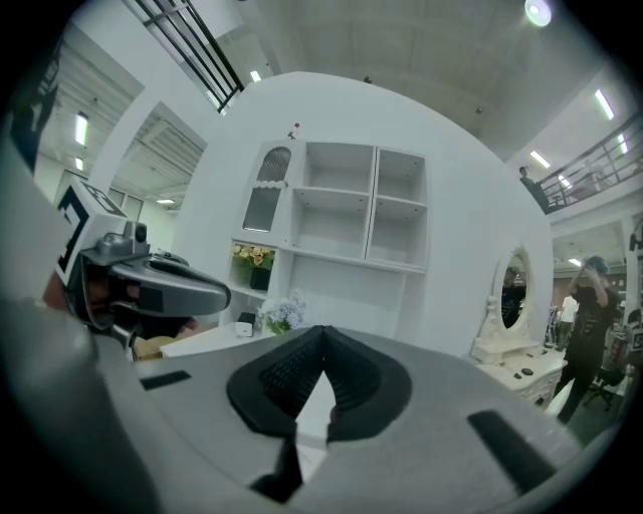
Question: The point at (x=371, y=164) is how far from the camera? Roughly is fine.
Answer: 0.77 meters

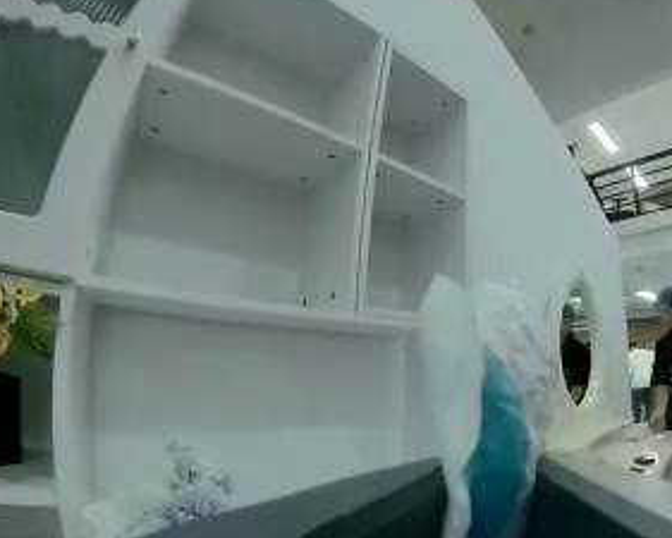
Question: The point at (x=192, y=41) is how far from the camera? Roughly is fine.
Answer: 0.80 meters

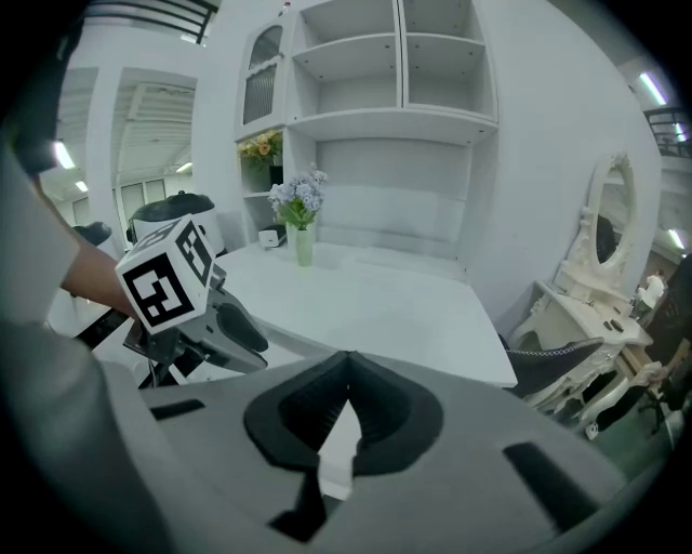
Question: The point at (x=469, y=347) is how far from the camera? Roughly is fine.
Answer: 0.27 meters

